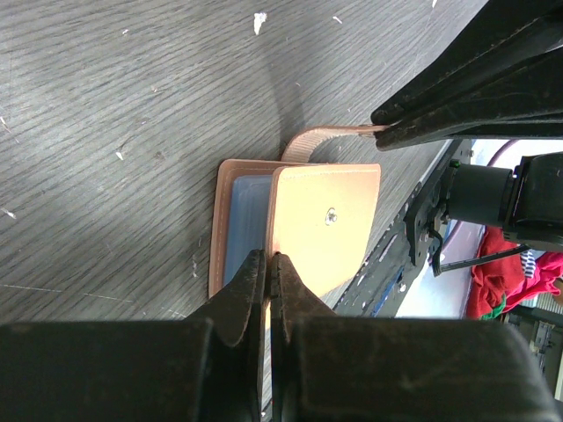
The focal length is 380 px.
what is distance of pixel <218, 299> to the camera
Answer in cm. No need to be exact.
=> Depth: 9 centimetres.
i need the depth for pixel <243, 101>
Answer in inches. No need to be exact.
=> The depth is 6 inches.
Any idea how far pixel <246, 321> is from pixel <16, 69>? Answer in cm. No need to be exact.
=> I'd say 8 centimetres.
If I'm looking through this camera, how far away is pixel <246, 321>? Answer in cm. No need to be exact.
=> 8 centimetres or so.
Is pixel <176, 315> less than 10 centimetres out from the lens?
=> No.
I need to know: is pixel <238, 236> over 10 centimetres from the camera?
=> Yes.
